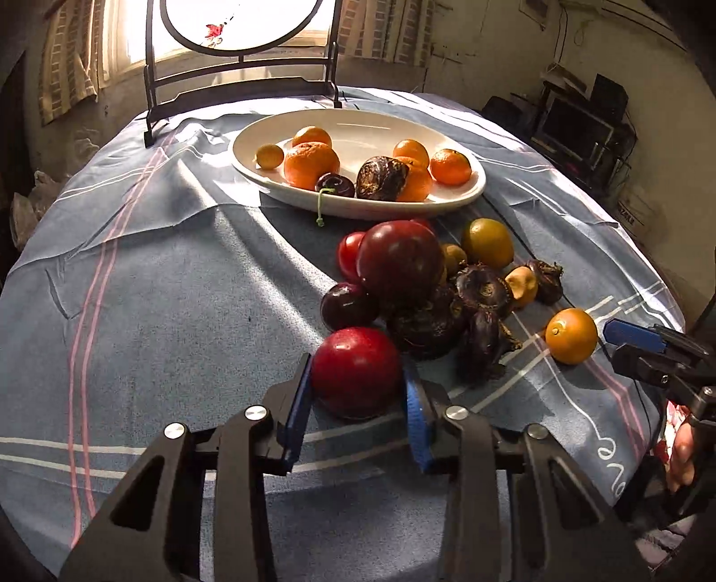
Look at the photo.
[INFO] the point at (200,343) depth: 12.8 cm
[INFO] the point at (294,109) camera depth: 43.5 cm
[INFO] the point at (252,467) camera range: 5.5 cm
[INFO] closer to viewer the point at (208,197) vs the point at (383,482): the point at (383,482)
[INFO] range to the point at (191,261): 16.2 cm
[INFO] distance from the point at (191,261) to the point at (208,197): 5.8 cm
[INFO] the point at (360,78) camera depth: 92.3 cm
